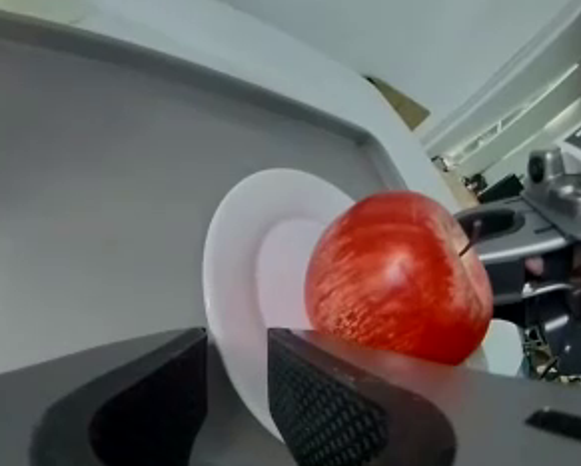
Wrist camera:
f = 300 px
> Hey, which is nearer the camera, the spot at pixel column 172, row 221 or the spot at pixel column 138, row 275?
The spot at pixel column 138, row 275
> Could you estimate how far the apple at column 394, row 281 is from the camera?
10.2 centimeters
> What is the distance between the apple at column 394, row 281 and the spot at pixel column 138, row 275, measured point to point?
9.2 centimeters
> How much distance separates the camera from the spot at pixel column 474, row 11?
76.8 centimeters
> is the camera less than 45 centimeters away from the spot at pixel column 254, row 79
Answer yes or no.
Yes
> How far is the spot at pixel column 90, row 195 located from the spot at pixel column 474, row 11?
118.0 centimeters
> Find the distance between the spot at pixel column 16, row 167 and the camera.
8.6 centimeters
